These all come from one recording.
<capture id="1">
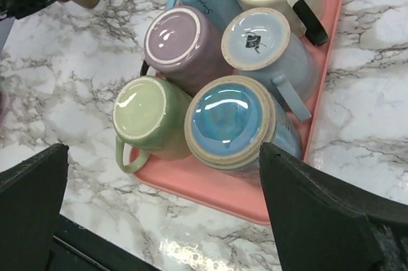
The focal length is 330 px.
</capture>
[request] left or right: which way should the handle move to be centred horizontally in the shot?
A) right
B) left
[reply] B
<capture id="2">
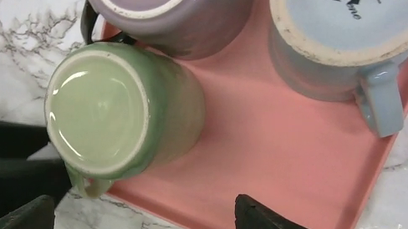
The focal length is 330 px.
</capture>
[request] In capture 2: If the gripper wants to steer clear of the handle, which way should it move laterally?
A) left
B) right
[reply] A
